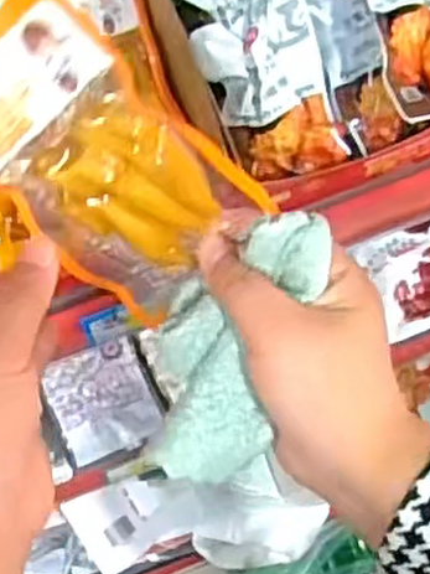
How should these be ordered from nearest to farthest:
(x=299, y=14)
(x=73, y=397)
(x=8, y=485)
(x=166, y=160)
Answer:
1. (x=8, y=485)
2. (x=166, y=160)
3. (x=299, y=14)
4. (x=73, y=397)

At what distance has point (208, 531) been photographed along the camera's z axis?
1.130m

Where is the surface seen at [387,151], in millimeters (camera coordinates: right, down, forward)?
(98, -76, 539)

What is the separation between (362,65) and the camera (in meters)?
0.535

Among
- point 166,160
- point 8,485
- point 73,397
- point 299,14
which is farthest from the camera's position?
point 73,397

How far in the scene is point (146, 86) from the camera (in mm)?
541

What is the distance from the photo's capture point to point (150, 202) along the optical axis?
38.9 cm

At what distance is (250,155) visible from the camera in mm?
520

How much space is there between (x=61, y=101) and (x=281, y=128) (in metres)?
0.173

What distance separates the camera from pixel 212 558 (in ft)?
3.730

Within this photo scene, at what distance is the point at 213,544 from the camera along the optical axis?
113.6cm

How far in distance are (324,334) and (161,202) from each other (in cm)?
8.8

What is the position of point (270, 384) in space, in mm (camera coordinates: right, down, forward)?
(24, 42, 388)

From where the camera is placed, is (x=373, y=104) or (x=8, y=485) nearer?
(x=8, y=485)

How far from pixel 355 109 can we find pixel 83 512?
2.141ft

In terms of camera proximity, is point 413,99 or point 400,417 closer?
point 400,417

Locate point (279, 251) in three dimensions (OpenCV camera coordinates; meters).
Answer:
(0.027, -0.014, 0.383)

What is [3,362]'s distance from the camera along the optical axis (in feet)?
1.101

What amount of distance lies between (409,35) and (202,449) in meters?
0.260

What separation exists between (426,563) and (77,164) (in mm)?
218

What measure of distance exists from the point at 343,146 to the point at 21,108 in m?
0.223

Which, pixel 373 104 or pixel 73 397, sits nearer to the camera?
pixel 373 104

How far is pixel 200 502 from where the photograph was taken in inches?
44.49
